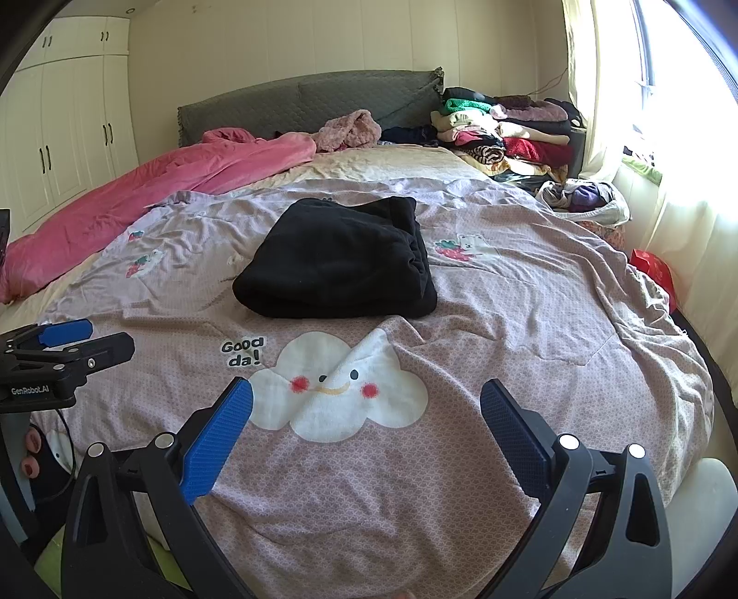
Is the grey headboard seen at (313, 101) or the pink blanket seen at (138, 194) the nearer one?
The pink blanket.

Give the depth of the black garment seen at (341, 262) relative to the camera.
26.9 cm.

how far away is the grey headboard seen at (313, 101) from the spot at (379, 494)
224.8 cm.

Okay, how far behind the spot at (193, 350) does the spot at (352, 62) sit?
140.3 cm.

Say the depth of the lilac bed cover seen at (507, 322).
23.7 cm.

what depth is the spot at (379, 494) at
14.9 cm.

Where along the depth axis is the spot at (387, 420), counting from the camera?
18.7 cm.

Need the closer of the spot at (252, 366) and the spot at (199, 174) to the camera.
The spot at (252, 366).

